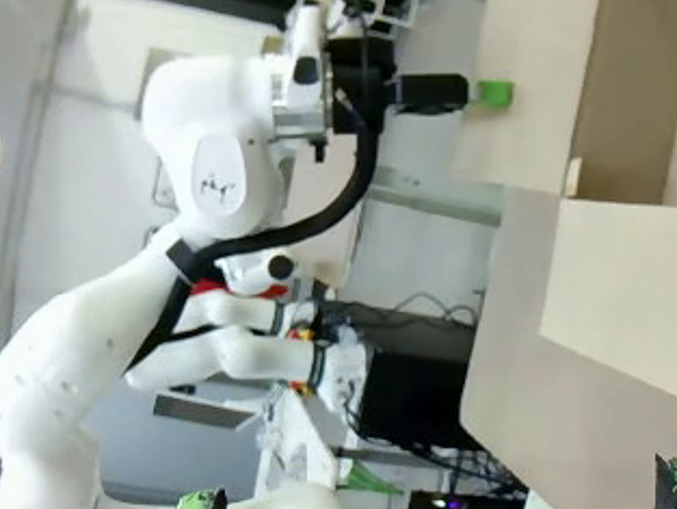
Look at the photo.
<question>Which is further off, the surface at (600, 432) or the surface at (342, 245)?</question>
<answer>surface at (342, 245)</answer>
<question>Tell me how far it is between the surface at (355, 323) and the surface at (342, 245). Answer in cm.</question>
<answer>32.1</answer>
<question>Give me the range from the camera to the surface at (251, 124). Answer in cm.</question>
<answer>73.8</answer>
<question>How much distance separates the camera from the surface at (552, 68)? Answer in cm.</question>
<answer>68.0</answer>
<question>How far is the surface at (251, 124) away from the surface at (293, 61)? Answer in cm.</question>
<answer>7.5</answer>
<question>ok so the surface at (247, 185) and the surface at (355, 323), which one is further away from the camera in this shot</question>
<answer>surface at (355, 323)</answer>
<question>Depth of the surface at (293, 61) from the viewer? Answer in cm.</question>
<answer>70.0</answer>
